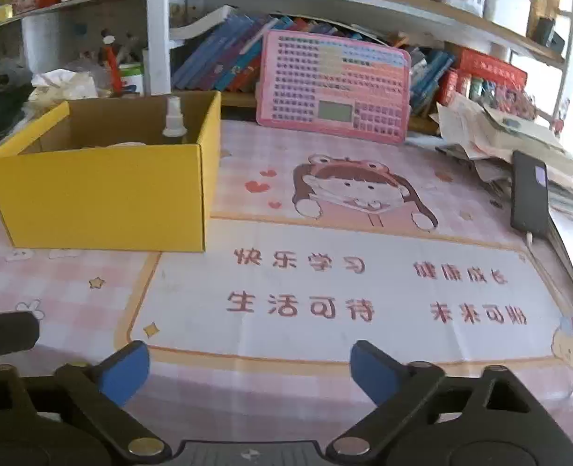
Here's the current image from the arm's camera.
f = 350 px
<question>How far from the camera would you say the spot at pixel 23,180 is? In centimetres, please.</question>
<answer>The depth is 27.5 centimetres.</answer>
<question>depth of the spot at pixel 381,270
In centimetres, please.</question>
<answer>About 36.5 centimetres from the camera.</answer>
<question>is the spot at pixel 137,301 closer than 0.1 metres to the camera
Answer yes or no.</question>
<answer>No.</answer>
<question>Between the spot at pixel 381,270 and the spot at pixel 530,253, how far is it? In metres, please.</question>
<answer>0.285 metres or so.</answer>
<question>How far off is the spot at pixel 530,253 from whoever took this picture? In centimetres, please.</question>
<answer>I'd estimate 44.1 centimetres.</answer>
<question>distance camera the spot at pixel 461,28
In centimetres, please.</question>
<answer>It's roughly 69.2 centimetres from the lens.</answer>
